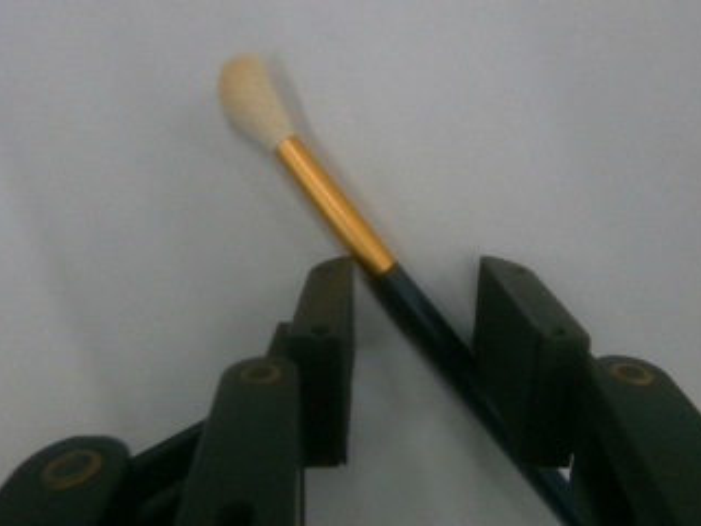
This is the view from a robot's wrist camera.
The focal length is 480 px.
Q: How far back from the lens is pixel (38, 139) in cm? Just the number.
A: 11.7
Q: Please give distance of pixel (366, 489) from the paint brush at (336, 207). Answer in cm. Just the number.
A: 6.8
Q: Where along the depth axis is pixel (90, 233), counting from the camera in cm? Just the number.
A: 11.7
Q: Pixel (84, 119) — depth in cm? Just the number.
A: 11.6
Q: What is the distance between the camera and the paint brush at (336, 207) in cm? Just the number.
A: 11.1
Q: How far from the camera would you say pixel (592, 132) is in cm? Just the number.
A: 11.0
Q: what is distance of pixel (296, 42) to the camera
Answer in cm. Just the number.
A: 11.3
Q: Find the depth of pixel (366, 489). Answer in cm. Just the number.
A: 11.5
